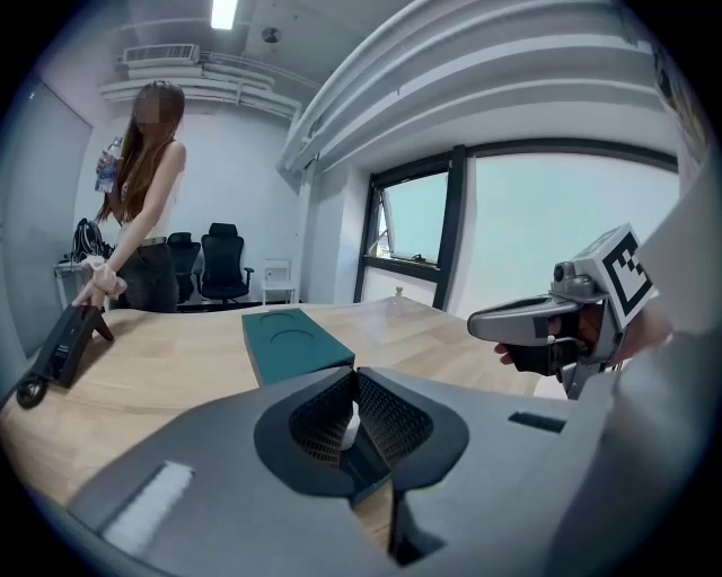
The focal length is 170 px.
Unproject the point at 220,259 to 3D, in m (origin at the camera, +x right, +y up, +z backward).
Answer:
(-1.664, 0.316, -1.687)

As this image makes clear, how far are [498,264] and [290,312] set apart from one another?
1117mm

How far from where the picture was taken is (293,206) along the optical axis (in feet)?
7.340

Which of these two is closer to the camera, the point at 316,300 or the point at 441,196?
the point at 441,196

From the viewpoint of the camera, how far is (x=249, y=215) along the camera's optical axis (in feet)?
6.265

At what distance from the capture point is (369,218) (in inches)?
65.47

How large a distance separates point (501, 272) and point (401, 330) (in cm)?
79.7

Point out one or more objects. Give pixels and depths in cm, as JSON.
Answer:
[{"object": "box", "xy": [293, 343], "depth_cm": 28.6}]

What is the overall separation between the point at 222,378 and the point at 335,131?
171.7cm

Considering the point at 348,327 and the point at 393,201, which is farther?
the point at 393,201

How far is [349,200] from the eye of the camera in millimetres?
1526

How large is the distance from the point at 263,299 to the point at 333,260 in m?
1.007

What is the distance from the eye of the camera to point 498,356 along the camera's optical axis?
408mm

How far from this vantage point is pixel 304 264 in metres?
2.392

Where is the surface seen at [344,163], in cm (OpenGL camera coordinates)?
(-16.0, 126.3, -153.1)

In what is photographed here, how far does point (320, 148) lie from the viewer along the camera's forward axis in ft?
4.592

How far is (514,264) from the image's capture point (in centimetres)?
77.5

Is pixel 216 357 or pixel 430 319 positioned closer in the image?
pixel 216 357
